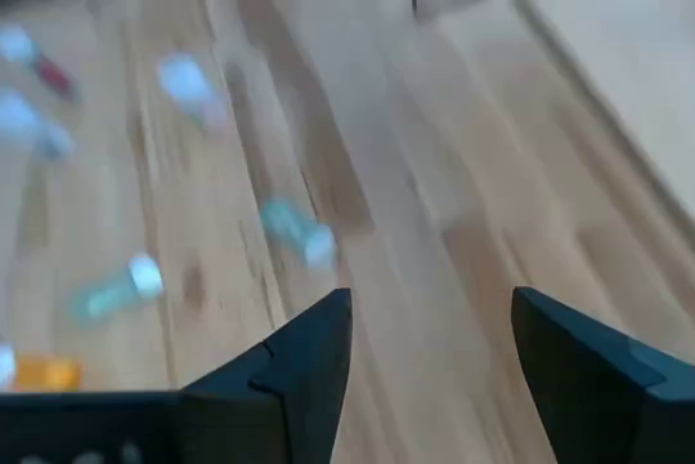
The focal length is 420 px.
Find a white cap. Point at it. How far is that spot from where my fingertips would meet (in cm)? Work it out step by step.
Where the fingertips would meet: pixel (441, 304), depth: about 10.9 cm
White cap: pixel (147, 276), depth: about 32.1 cm
Forward = object depth - fingertip depth = 32.1 - 10.9 = 21.2 cm
Right of the fingertips: about -20.7 cm
Down from the fingertips: about 1.5 cm
Straight-line distance = sqrt(forward^2 + right^2 + down^2) = sqrt(21.2^2 + (-20.7)^2 + 1.5^2) = 29.7 cm
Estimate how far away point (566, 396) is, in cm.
7.9
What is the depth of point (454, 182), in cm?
34.3
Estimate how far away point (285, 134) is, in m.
0.377
